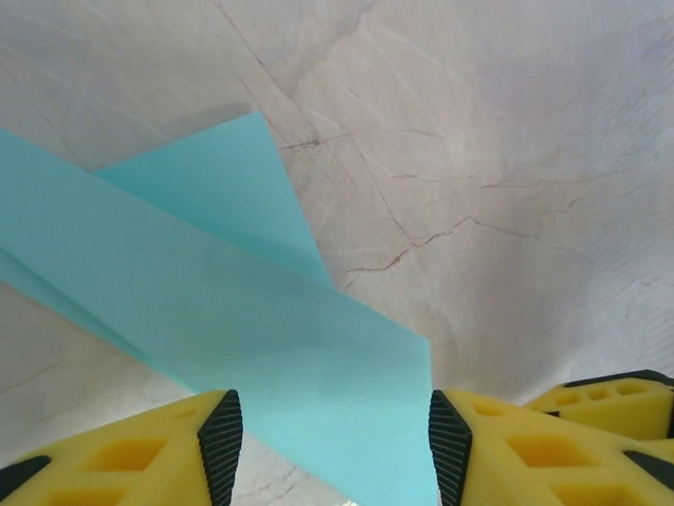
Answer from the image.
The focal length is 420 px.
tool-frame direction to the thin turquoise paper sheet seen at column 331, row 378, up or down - down
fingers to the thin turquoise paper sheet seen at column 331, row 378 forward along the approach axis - 4cm
